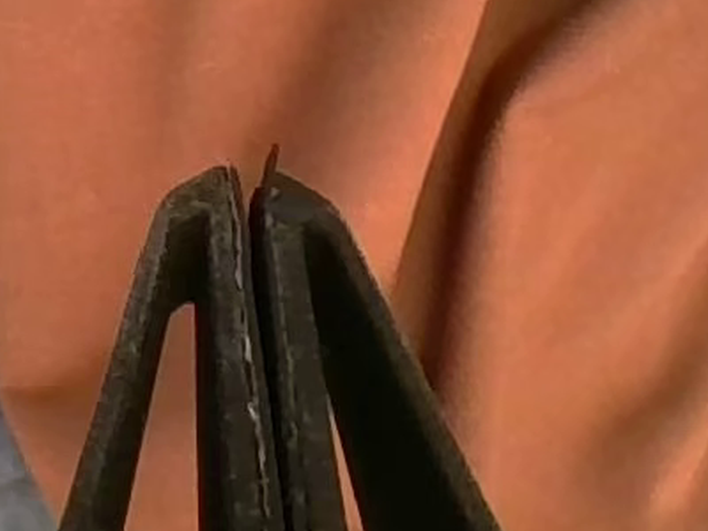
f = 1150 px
> What's the distance to point x=657, y=360 from the camera position? (Unit: cm) A rough figure will do.
32 centimeters.
> Say the depth of point x=616, y=296. (Unit: cm) A rough figure will do.
It's 30 centimeters away.
> How far off is point x=616, y=319 from whoever took this picture? (Unit: cm) A rough figure will do.
Looks like 31 centimeters.
